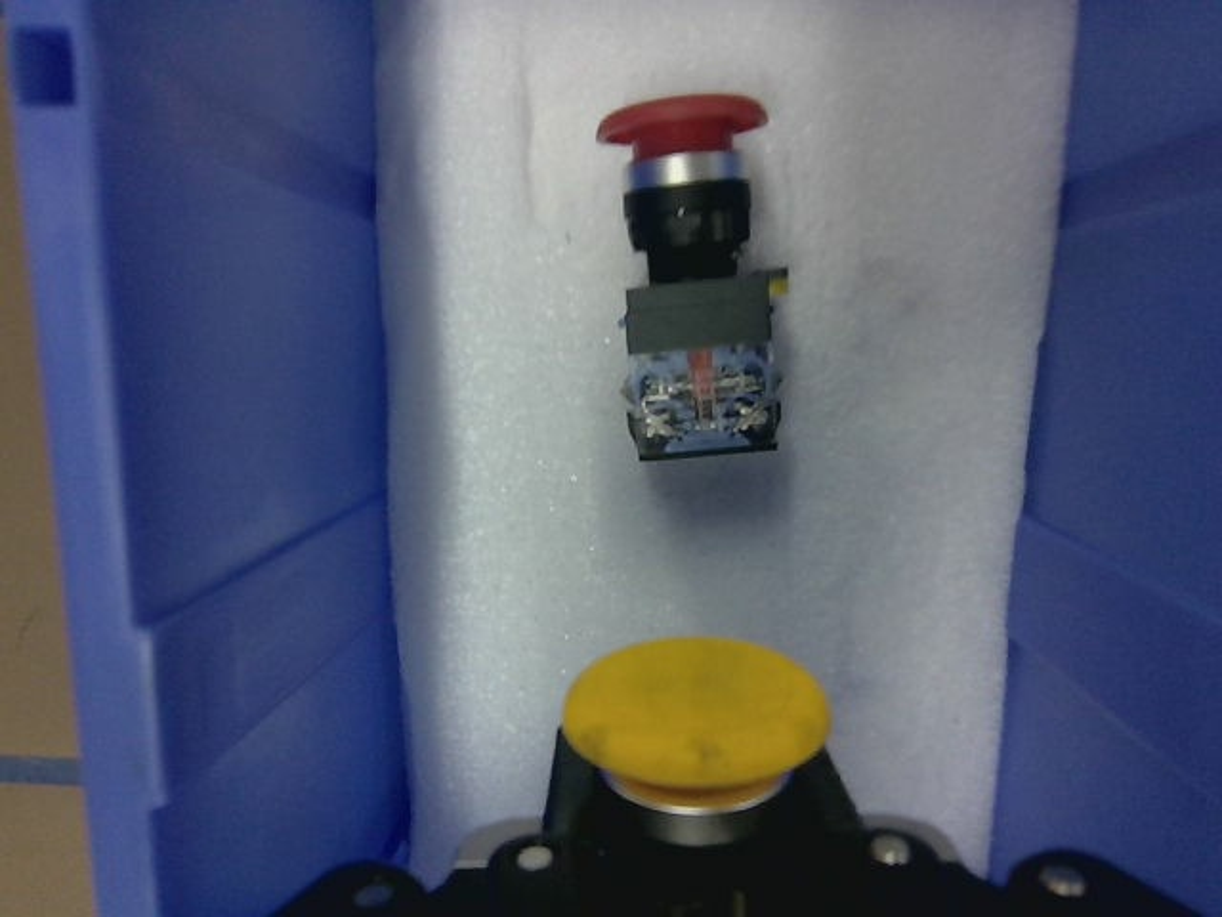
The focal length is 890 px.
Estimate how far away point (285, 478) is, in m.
0.185
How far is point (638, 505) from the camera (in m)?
0.234
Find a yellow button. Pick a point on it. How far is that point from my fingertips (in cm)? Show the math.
Where the fingertips would meet: pixel (684, 779), depth: about 16.0 cm
Yellow button: pixel (684, 715), depth: about 14.0 cm
Ahead = object depth - fingertip depth = 14.0 - 16.0 = -2.0 cm
Right of the fingertips: about -0.2 cm
Down from the fingertips: about -1.8 cm
Total distance = sqrt(ahead^2 + right^2 + down^2) = sqrt((-2.0)^2 + (-0.2)^2 + (-1.8)^2) = 2.7 cm
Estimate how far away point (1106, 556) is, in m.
0.194
